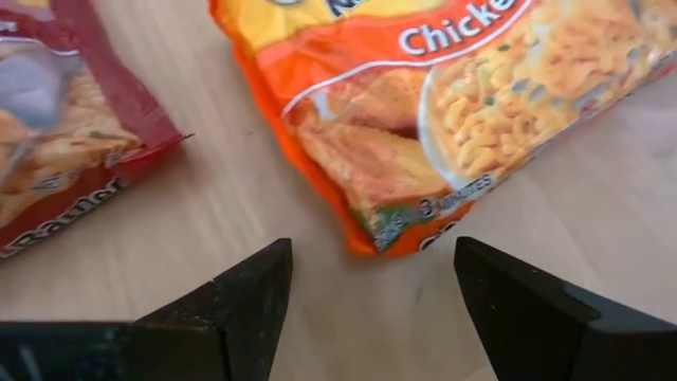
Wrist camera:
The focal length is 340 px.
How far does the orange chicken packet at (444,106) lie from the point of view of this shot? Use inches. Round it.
3 inches
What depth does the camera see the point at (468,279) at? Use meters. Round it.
0.10 meters
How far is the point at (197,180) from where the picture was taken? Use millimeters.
109 millimeters
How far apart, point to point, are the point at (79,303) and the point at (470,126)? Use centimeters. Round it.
12 centimeters
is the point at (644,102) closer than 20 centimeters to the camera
yes
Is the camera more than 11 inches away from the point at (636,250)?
no
